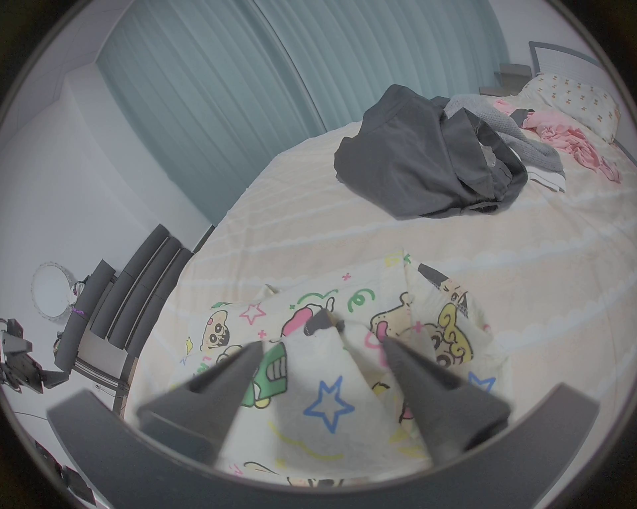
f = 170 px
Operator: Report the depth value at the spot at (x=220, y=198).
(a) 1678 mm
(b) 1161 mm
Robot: a
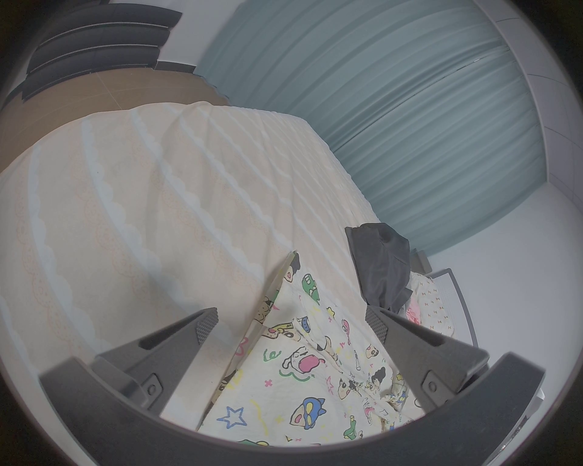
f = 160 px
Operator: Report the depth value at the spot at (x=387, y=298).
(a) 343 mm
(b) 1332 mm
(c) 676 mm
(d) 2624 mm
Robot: a
